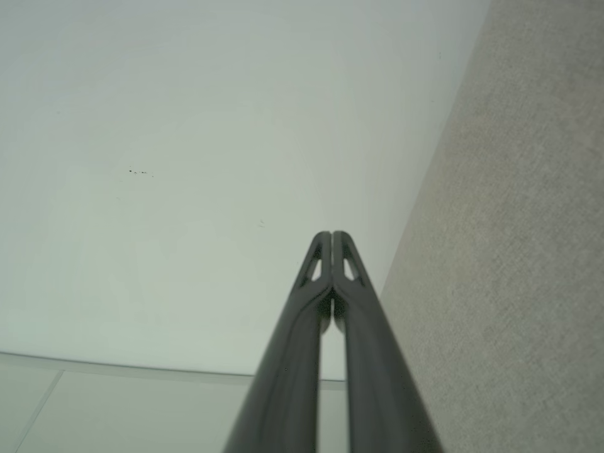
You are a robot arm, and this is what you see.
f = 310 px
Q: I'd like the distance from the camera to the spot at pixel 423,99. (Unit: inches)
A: Around 19.7 inches
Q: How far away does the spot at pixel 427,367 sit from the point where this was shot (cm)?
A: Around 33.3 centimetres
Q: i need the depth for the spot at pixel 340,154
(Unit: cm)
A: Around 55.4 centimetres
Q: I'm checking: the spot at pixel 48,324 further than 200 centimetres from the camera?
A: No
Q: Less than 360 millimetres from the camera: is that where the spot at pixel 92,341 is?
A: No
